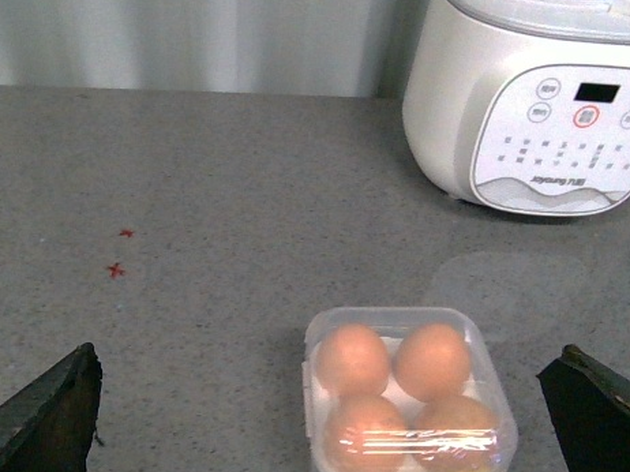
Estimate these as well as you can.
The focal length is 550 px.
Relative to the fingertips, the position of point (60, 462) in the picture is lower.
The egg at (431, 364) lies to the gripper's right.
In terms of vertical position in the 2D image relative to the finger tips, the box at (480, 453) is further down.
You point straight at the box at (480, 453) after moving 0.09 m right and 0.14 m down.
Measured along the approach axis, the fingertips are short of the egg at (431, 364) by 0.15 m.
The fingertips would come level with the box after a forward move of 0.09 m.
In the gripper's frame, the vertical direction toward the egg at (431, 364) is down.
